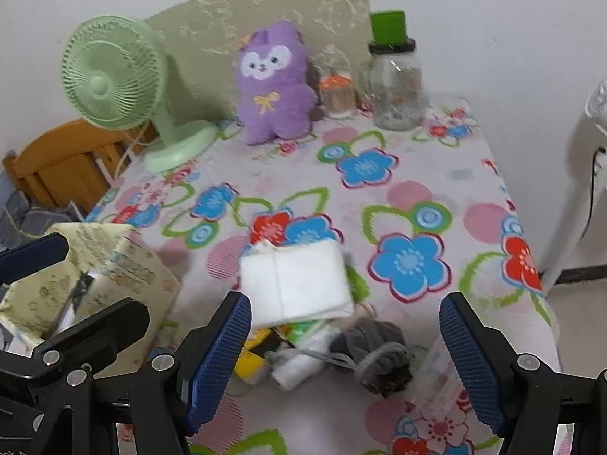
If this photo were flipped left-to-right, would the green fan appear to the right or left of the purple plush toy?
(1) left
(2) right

2

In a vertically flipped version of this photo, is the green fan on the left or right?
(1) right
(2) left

2

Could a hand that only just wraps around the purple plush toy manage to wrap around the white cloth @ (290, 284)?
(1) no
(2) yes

2

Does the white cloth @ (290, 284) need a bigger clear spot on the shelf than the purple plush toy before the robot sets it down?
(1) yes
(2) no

2

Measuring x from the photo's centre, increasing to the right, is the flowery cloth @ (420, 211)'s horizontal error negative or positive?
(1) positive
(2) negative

1

